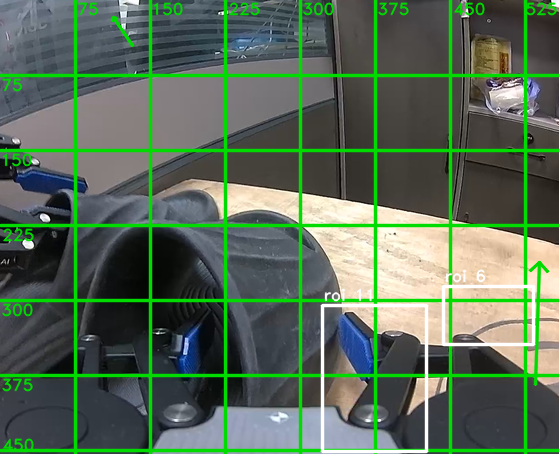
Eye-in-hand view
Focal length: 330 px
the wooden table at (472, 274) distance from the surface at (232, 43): 59 cm.
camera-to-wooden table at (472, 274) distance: 23 cm.
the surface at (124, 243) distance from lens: 11 cm.
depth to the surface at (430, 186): 97 cm.
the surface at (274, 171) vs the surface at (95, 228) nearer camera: The surface at (95, 228).
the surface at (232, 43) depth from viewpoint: 58 cm.
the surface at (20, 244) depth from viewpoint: 13 cm.
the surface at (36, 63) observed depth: 28 cm.
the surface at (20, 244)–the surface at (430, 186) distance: 105 cm.
